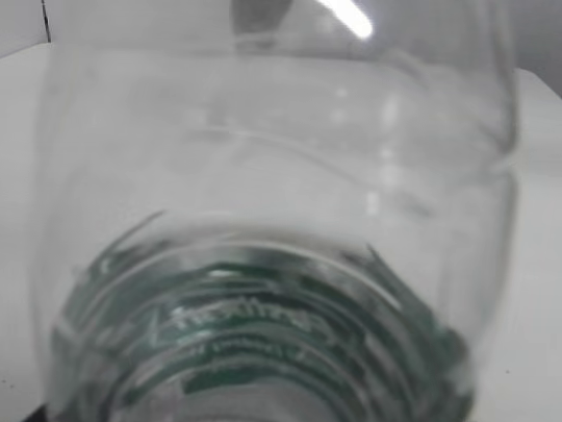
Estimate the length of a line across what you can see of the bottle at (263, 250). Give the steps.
True span ≈ 24.5 cm
Endpoints: (33, 250), (508, 250)
Apparent span = 508 - 33 = 475 px
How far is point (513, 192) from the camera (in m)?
0.32
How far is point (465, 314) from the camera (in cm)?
22.9
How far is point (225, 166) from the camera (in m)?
0.34
